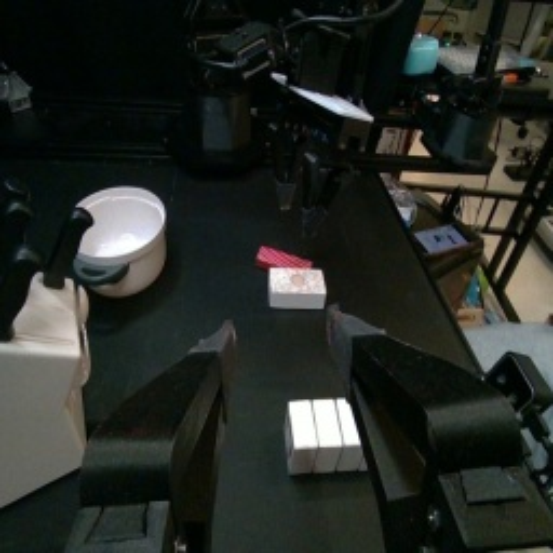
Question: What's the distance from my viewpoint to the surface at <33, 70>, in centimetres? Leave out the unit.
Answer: 70.3

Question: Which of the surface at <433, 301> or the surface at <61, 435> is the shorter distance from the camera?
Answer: surface at <61, 435>

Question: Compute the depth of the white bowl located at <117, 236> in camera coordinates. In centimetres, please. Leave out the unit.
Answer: 47.4

